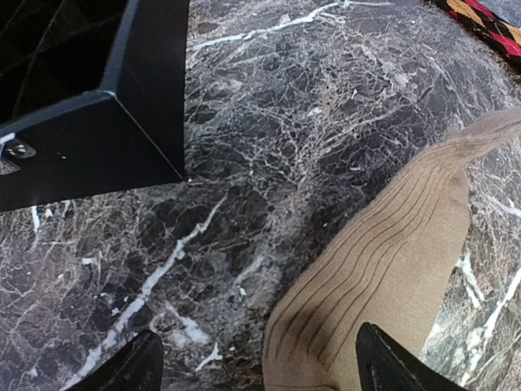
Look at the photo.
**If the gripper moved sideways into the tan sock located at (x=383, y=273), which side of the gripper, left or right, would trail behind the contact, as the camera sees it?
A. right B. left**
B

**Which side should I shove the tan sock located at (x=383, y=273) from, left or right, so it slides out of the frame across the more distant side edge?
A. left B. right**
B

